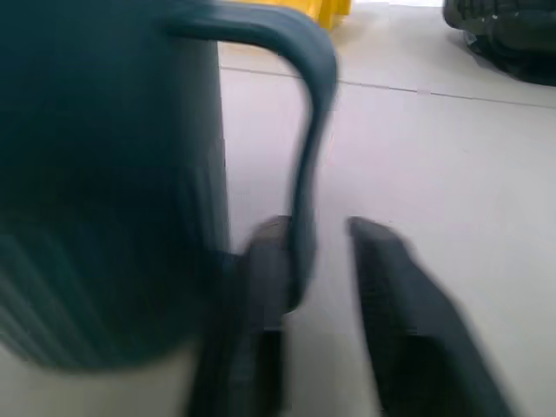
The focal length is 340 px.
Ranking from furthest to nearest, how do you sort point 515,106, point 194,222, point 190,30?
point 515,106 → point 194,222 → point 190,30

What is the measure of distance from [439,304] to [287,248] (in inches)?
1.36

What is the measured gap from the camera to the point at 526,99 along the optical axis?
0.255 metres

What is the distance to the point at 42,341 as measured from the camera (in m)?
0.086

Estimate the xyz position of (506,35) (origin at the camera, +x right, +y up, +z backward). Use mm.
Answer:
(184, 137, -269)

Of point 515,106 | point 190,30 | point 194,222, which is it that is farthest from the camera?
point 515,106

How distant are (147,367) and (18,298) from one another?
0.037 metres

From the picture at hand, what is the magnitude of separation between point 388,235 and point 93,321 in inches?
2.84

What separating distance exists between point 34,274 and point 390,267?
7.4 cm

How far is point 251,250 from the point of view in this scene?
7.2 centimetres

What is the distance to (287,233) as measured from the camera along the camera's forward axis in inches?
3.23

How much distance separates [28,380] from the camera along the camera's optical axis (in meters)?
0.094

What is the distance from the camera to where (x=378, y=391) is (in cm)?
7.1

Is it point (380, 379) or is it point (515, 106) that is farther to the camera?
point (515, 106)

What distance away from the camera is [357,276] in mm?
79

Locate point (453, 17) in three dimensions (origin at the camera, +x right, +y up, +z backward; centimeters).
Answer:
(16.0, 17.0, -30.1)

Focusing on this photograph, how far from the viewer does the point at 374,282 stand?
2.82 inches

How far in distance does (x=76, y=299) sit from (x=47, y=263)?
0.036 feet

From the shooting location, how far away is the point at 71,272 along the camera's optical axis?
0.071m

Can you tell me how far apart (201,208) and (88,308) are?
0.112 feet

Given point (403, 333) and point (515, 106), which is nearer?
point (403, 333)

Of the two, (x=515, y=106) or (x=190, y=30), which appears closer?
(x=190, y=30)

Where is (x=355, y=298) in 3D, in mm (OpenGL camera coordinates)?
(19, -21, -80)
